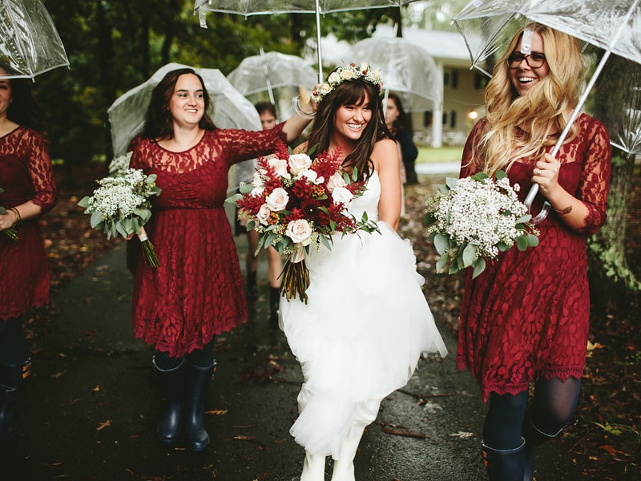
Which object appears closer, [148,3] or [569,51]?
[569,51]

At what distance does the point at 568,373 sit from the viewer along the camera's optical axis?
2.52m

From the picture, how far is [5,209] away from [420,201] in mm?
10352

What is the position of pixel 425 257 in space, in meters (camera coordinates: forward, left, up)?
(8.44, -1.69, -0.28)

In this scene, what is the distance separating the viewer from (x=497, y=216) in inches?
91.1

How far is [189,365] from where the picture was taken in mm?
3745

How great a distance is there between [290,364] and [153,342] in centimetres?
169

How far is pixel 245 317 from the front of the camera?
3791mm

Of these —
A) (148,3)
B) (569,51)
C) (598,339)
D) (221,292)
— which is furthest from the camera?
(148,3)

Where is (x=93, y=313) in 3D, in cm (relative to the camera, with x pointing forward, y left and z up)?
(623, 271, -87)

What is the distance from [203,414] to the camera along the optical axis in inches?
158

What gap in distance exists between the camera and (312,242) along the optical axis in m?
2.72

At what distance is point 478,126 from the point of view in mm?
2893

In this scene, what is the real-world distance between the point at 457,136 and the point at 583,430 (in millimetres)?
29549

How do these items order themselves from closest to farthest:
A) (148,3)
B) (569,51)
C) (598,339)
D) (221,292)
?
1. (569,51)
2. (221,292)
3. (598,339)
4. (148,3)

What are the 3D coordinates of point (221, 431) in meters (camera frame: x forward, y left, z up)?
(3.84, 0.73, -1.41)

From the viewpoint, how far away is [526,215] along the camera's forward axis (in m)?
2.36

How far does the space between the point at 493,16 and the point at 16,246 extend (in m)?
3.48

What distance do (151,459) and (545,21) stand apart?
3447 mm

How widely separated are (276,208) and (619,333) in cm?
401

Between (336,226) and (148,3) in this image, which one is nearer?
(336,226)

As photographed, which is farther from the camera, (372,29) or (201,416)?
(372,29)

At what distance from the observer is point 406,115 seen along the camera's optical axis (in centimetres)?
760
